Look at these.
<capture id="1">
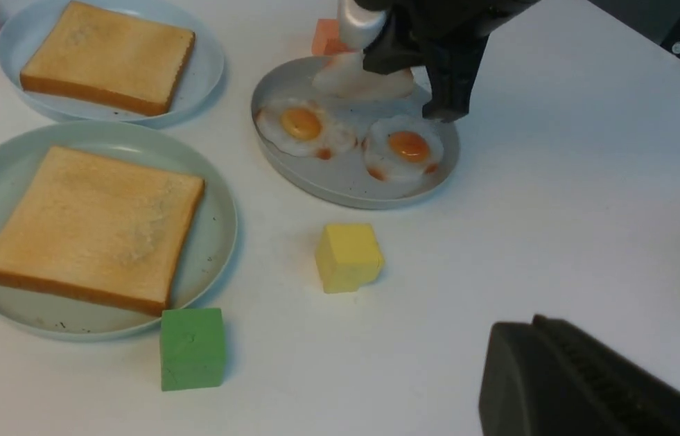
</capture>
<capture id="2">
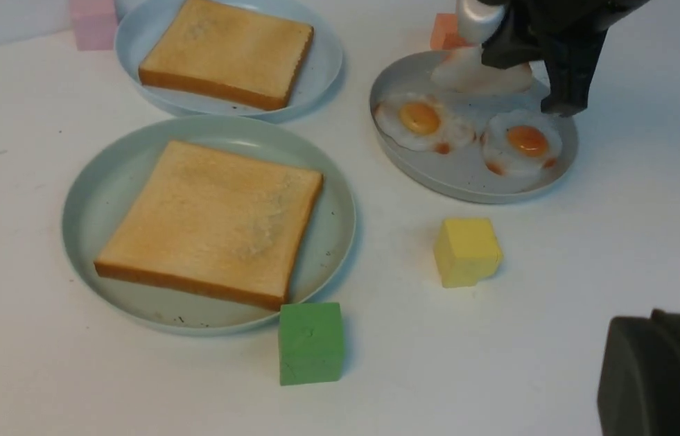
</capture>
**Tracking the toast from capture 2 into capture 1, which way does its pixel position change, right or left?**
Left.

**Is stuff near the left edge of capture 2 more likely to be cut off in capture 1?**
Yes.

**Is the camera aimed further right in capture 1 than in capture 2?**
Yes.

